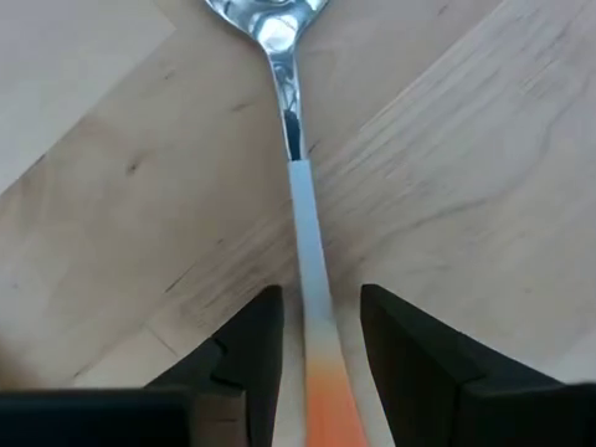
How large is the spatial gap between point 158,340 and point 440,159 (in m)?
0.090

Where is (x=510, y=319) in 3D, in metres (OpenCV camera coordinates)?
(0.064, 0.029, 0.122)

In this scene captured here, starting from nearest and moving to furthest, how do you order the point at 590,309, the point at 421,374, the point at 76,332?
1. the point at 421,374
2. the point at 76,332
3. the point at 590,309

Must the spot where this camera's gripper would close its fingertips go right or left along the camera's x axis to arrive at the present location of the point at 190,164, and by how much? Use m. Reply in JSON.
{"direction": "left", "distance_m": 0.032}

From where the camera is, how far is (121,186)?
0.097 m

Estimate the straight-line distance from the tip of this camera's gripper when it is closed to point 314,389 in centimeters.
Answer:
2.8

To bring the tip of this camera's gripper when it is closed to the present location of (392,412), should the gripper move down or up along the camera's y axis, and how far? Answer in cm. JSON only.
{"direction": "down", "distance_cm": 2.0}

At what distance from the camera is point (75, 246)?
0.098 meters

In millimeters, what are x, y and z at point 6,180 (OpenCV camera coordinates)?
(-70, -10, 93)

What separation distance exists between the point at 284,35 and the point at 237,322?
68 mm

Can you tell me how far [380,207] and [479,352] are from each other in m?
0.049

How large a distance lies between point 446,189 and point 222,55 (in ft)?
0.223

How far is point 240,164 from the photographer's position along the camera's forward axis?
10.1cm

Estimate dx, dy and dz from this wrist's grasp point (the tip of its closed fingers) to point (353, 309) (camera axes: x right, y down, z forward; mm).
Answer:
(10, 4, 4)

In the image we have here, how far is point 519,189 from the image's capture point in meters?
0.115

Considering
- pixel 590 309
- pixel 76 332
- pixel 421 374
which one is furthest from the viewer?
pixel 590 309

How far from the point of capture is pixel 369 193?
0.108 metres

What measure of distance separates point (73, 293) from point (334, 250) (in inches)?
2.71

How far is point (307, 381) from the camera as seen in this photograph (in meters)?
0.114

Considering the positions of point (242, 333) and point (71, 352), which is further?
point (71, 352)

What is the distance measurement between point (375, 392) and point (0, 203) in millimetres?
113

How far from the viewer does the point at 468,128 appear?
10.9 centimetres

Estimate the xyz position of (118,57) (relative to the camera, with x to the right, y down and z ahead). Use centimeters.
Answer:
(-4.2, -3.9, 9.2)

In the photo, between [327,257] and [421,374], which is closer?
[421,374]

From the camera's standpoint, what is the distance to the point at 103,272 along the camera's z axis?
0.100 m

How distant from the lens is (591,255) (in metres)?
0.123

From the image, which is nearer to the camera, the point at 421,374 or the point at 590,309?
the point at 421,374
